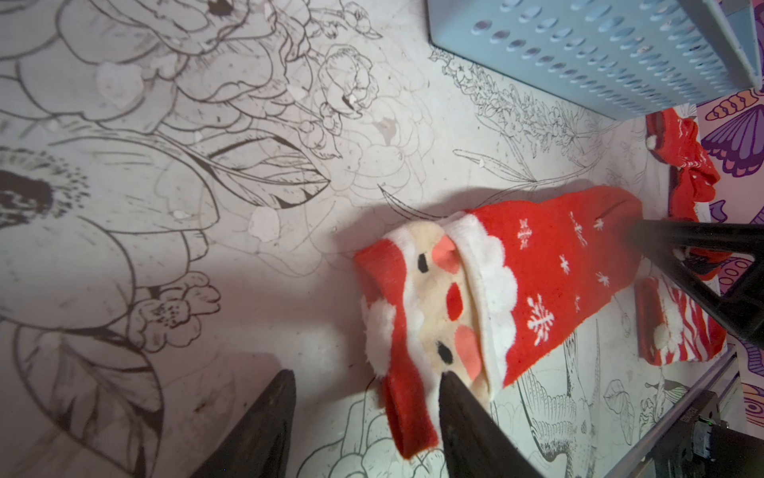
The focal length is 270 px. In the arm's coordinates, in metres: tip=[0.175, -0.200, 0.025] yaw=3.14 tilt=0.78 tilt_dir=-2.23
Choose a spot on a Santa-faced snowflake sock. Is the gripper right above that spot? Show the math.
Santa-faced snowflake sock: at (547, 257)
Where the gripper would land: (348, 370)
Gap right in the image ≈ 0.114 m
Gap up in the image ≈ 0.044 m
Image right, in the arm's axes = (cos(yaw), sin(yaw)) = (cos(3.14), sin(3.14)) = (-1.000, 0.002)
Image up, in the arm's axes = (-sin(yaw), cos(yaw)) = (-0.002, -1.000)
Move = gap right · image right + gap up · image up = 0.114 · (-1.000, 0.002) + 0.044 · (-0.002, -1.000) = (-0.114, -0.044) m
Goal = tip + move = (0.175, -0.200) + (-0.114, -0.044) = (0.061, -0.244) m
Distance to move = √((-0.114)² + (-0.044)²) = 0.122 m
Lined up (within 0.02 m)? 0.122 ≥ 0.02, so no
